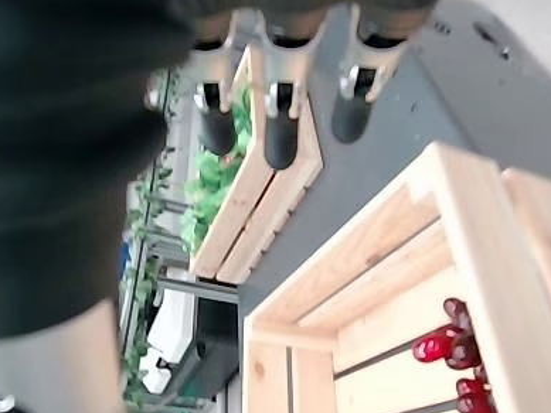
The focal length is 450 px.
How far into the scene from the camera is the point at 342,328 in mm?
503

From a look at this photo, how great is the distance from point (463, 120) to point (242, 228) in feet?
1.321

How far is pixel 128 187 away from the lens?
65 mm

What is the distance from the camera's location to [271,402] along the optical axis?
1.467 feet

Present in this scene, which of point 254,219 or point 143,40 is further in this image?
point 254,219

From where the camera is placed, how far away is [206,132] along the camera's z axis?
18.5cm

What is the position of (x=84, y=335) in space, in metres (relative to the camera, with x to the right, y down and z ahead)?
(-0.031, 0.021, 0.068)

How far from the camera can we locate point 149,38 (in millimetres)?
58

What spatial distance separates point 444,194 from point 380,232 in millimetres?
90

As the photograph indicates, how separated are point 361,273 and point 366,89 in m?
0.266

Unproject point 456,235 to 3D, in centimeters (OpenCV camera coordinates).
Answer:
(9.1, 1.6, 24.1)

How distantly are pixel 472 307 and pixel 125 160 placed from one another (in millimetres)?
201

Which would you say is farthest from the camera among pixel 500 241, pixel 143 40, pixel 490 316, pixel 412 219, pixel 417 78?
pixel 417 78

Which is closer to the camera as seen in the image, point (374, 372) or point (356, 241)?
point (356, 241)

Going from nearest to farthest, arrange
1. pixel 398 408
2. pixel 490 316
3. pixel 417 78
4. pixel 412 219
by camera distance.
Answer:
pixel 490 316, pixel 412 219, pixel 398 408, pixel 417 78

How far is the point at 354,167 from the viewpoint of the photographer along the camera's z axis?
1.967ft

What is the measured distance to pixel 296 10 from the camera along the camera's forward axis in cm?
8.8

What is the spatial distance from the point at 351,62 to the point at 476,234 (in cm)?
13.8

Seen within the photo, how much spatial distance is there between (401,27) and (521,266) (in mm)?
176

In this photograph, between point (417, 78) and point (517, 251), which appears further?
point (417, 78)

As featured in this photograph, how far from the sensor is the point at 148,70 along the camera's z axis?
0.200 feet

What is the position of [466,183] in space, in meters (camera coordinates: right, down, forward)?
(0.105, -0.012, 0.269)

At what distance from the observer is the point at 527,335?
8.55 inches
